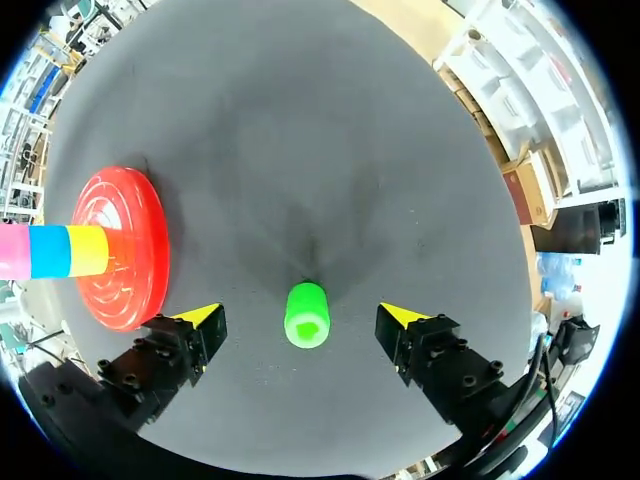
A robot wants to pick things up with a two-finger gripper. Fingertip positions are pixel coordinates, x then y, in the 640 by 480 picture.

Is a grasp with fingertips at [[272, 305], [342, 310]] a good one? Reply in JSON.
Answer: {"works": true}

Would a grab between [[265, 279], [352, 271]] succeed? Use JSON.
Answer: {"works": false, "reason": "slips"}

